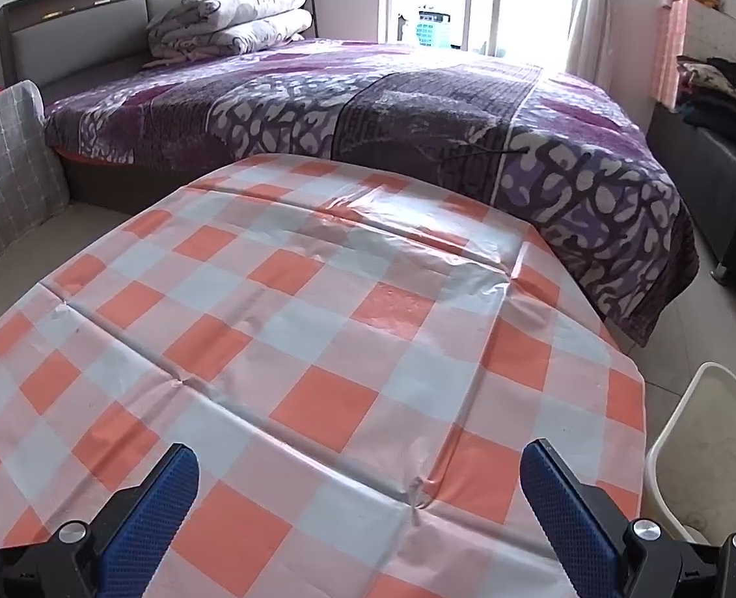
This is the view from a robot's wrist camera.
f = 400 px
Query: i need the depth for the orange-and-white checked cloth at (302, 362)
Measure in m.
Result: I'd say 0.295 meters.
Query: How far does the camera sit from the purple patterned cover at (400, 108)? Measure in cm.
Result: 56.4 centimeters, roughly.
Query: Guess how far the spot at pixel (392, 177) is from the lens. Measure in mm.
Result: Estimated at 546 millimeters.
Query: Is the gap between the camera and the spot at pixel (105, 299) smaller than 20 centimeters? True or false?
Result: false
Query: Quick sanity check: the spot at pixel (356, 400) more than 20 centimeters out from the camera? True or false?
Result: true
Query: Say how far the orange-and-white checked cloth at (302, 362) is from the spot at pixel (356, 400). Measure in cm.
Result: roughly 5.4 centimeters
